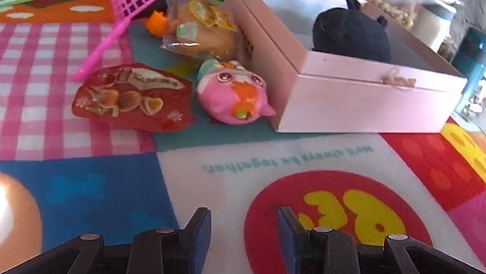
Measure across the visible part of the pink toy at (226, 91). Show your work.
Real size ≈ 4.7 cm
Edges: (199, 101), (263, 80)
Size in pixels = √((263 - 199)² + (101 - 80)²) = 67 px
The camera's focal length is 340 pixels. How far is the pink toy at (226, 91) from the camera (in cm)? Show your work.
Depth = focal length · real size / size in pixels = 340 · 4.7 / 67 = 23.9 cm
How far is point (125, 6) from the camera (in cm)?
29.3
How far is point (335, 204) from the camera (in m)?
0.213
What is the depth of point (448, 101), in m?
0.293
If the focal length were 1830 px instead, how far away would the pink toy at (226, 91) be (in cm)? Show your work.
Depth = focal length · real size / size in pixels = 1830 · 4.7 / 67 = 128.4 cm
